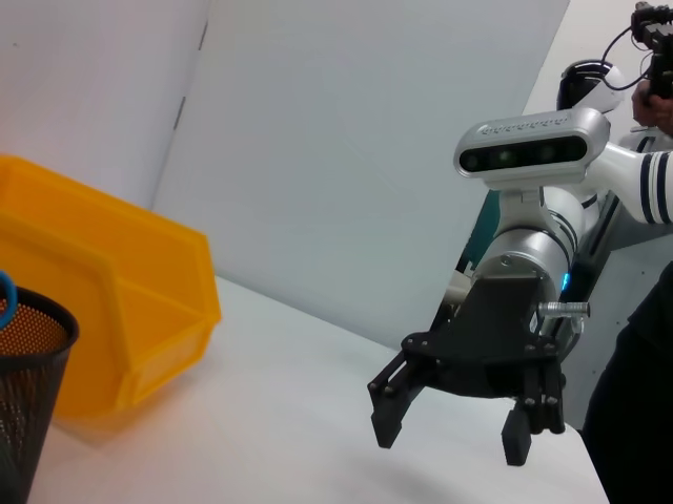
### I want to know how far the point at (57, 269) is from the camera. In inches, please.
15.6 in

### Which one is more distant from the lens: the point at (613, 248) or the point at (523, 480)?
the point at (613, 248)

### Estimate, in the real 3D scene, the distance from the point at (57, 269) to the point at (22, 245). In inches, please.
1.0 in

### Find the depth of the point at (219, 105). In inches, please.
32.2 in

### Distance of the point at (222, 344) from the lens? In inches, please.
24.8 in

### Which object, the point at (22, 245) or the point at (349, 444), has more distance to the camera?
the point at (349, 444)

